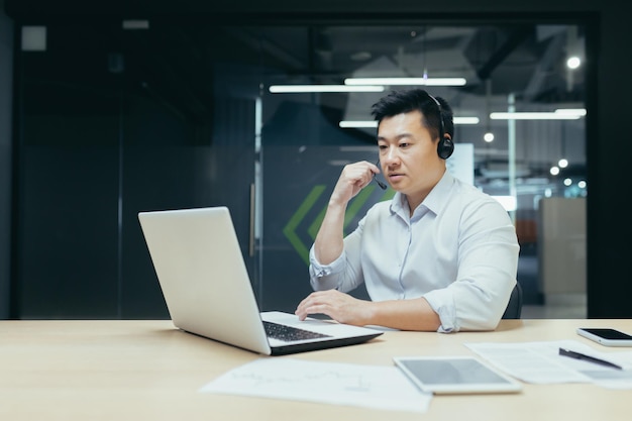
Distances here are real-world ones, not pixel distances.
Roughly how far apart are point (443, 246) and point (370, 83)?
2633 millimetres

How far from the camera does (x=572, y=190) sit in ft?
13.7

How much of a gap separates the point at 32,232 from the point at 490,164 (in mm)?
3406

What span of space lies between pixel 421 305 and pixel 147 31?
356cm

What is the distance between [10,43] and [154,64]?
1.07m

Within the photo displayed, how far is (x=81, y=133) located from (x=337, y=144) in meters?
1.89

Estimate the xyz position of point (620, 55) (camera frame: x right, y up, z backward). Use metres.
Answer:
(2.09, 1.07, -4.04)

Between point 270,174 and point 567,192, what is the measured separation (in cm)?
213

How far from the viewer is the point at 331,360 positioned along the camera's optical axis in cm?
111

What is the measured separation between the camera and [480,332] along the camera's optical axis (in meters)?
1.48

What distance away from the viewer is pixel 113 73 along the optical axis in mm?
4340

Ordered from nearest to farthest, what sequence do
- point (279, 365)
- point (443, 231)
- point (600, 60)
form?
point (279, 365), point (443, 231), point (600, 60)

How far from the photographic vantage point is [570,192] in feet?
13.7

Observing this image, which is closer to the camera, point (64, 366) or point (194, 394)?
point (194, 394)

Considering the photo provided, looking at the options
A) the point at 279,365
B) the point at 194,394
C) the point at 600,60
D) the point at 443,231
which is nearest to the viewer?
the point at 194,394

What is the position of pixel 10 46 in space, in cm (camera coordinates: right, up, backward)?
(-225, 120, -433)

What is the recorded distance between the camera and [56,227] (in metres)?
4.39

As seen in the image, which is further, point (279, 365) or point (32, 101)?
point (32, 101)

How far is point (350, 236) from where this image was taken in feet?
7.13

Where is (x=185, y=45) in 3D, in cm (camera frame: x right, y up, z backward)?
(-95, 120, -429)

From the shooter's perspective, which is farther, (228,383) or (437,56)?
(437,56)

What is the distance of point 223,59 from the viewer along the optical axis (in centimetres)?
429

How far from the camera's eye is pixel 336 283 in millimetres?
2082
